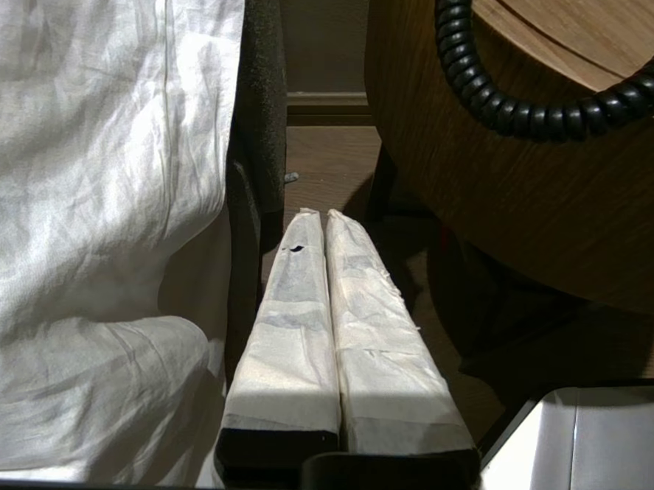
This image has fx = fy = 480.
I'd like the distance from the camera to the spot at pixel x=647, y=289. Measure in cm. 29.6 cm
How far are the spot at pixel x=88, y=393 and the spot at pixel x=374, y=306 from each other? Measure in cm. 12.6 cm
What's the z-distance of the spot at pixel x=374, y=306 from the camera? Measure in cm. 10.1 cm
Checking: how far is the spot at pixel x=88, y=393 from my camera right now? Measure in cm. 16.9 cm
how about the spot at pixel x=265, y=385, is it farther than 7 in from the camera no
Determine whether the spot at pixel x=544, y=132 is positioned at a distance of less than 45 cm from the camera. yes
